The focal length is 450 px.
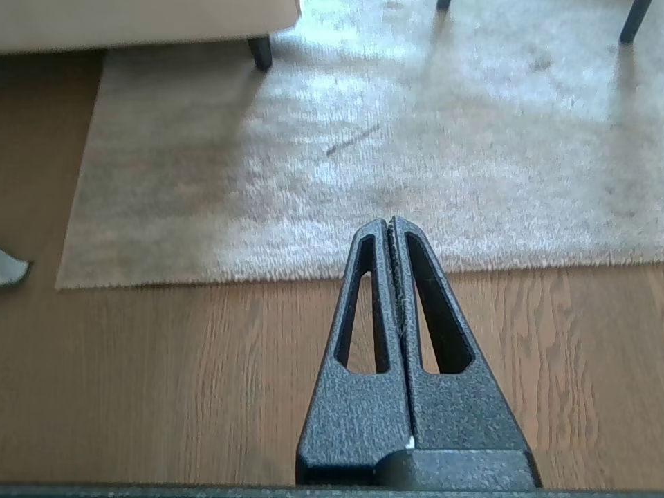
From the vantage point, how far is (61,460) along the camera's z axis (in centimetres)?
67.0

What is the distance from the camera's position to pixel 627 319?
2.180 ft

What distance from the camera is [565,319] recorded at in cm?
67.2

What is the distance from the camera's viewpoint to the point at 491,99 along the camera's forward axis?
829 mm

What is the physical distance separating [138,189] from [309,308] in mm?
388

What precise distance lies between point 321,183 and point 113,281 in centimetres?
38.9

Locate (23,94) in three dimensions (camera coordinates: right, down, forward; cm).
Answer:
(-63.2, -31.8, 93.7)

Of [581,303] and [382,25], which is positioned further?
[382,25]

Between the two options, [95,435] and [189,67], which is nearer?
[95,435]

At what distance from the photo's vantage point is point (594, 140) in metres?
0.78

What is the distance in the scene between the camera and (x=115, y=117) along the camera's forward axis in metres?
0.89

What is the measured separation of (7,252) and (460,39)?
945 mm

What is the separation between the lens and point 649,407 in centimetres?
61.6

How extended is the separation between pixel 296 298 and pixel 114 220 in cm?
36.0

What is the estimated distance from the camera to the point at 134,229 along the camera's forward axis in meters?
0.79

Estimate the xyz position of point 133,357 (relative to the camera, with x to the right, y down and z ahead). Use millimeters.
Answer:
(-314, 173, 717)

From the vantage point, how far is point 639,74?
823 mm

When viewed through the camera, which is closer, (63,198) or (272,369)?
(272,369)

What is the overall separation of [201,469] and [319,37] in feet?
2.69

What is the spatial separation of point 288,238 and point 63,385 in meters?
0.42

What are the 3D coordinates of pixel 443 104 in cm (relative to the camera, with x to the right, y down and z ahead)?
(21.1, -27.5, 83.4)
